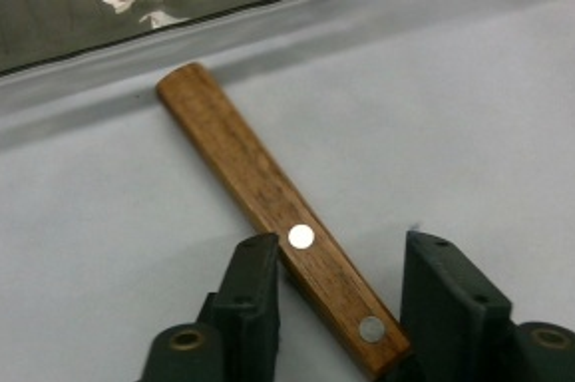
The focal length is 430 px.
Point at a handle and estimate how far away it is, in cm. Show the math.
Location: (355, 313)
Opposite edges: (174, 72), (392, 364)
Span in the image = sqrt((392 - 174)^2 + (364 - 72)^2) = 364 px
Real span: about 8.7 cm
Distance from the camera = focal length * real span / span in the image = 430 * 8.7 / 364 = 10.3 cm
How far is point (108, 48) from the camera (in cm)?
13.5
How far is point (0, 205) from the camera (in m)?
0.119
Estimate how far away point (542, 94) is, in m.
0.131
